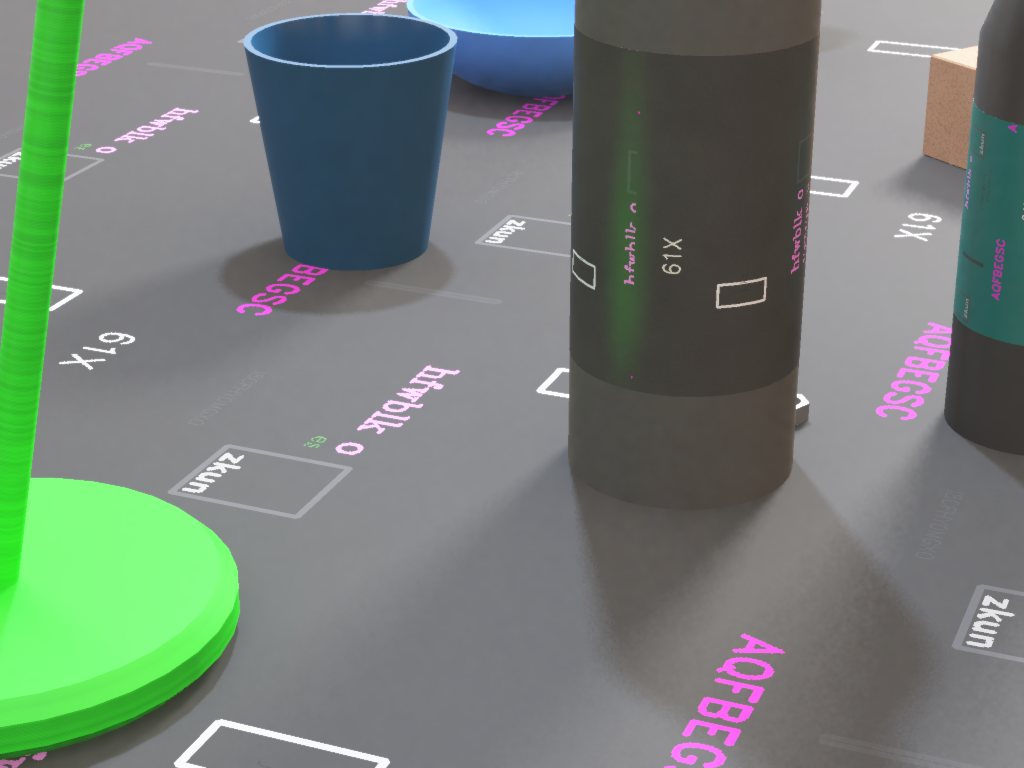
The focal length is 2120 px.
Estimate the camera's range to the cup seen at [352, 132]. Use centimetres. Roughly is fine. Digits only. 85
Check whether the distance from the camera to the surface at [1001, 228] is below 200 cm. (Y/N) Y
depth check: the surface at [622, 393] vs the surface at [138, 332], which is farther surface at [138, 332]
Depth to the surface at [675, 151], please. Use centimetres. Roughly is fine. Digits only. 64
